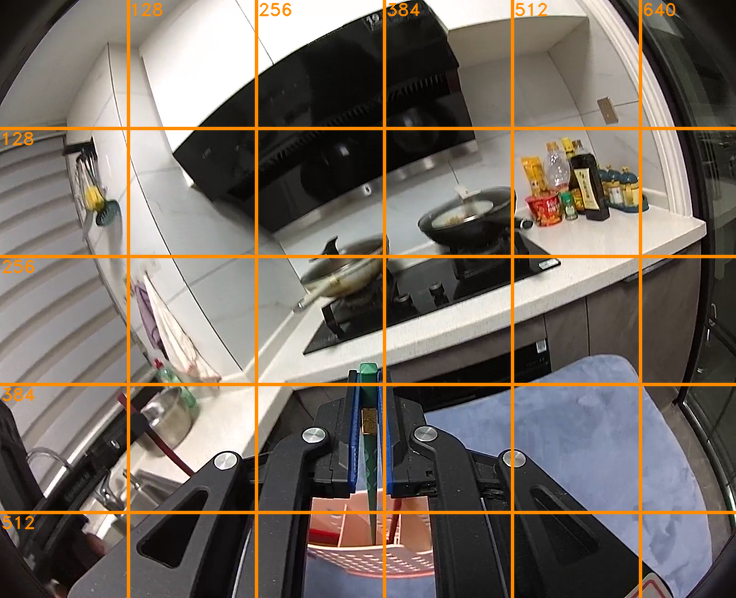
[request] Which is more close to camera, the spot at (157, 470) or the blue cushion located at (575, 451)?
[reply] the blue cushion located at (575, 451)
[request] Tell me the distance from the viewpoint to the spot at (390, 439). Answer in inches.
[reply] 3.1 inches
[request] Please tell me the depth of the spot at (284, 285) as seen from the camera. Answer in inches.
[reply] 44.8 inches
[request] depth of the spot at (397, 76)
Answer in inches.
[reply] 22.2 inches
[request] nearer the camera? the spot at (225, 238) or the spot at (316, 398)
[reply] the spot at (316, 398)
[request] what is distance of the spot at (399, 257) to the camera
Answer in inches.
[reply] 44.5 inches
